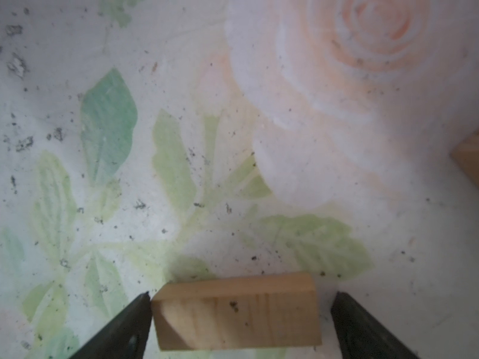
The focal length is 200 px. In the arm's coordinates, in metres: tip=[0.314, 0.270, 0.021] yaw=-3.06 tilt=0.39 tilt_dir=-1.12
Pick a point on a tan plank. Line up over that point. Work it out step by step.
Tan plank: at (237, 313)
Where the gripper would land: (241, 304)
Gap right in the picture: about 0.000 m
Gap up in the picture: about 0.001 m
Picture right, in the arm's axes = (cos(yaw), sin(yaw)) = (cos(-3.06), sin(-3.06)) = (-0.997, -0.082)
Picture up, in the arm's axes = (-sin(yaw), cos(yaw)) = (0.082, -0.997)
Move = gap right * picture right + gap up * picture up = 0.000 * (-0.997, -0.082) + 0.001 * (0.082, -0.997) = (0.000, -0.001) m
Target = tip + move = (0.314, 0.270) + (0.000, -0.001) = (0.314, 0.269) m
Length of the move = sqrt(0.000^2 + (-0.001)^2) = 0.001 m
Lined up already (within 0.02 m)? 0.001 < 0.02, so yes
